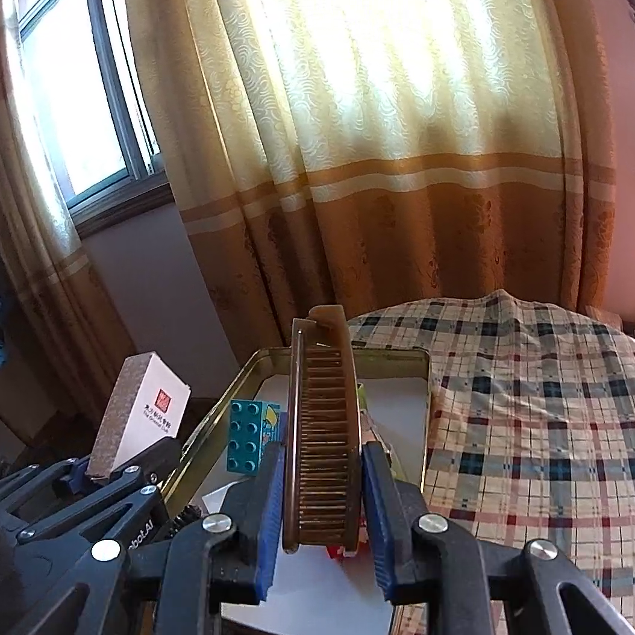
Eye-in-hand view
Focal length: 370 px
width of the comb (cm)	2.4
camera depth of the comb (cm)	11.1
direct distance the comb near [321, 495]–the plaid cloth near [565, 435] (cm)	28.4
